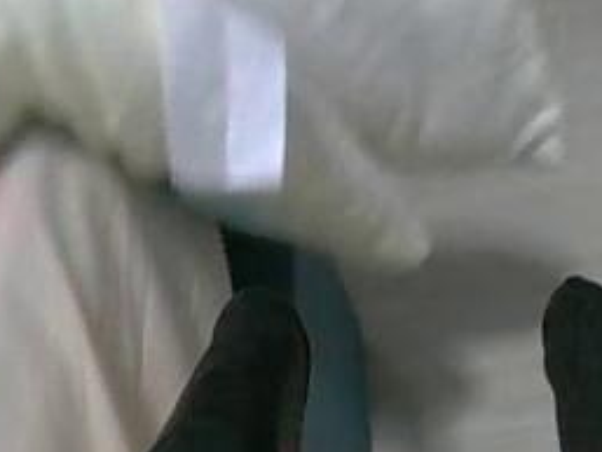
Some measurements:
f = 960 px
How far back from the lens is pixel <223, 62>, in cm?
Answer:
Depth: 31.7 centimetres.
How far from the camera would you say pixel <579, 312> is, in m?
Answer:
0.094 metres from the camera.
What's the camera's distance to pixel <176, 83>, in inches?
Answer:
I'd estimate 11.9 inches.
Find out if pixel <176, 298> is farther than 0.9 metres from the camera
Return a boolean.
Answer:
false
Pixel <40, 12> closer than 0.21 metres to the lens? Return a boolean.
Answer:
false
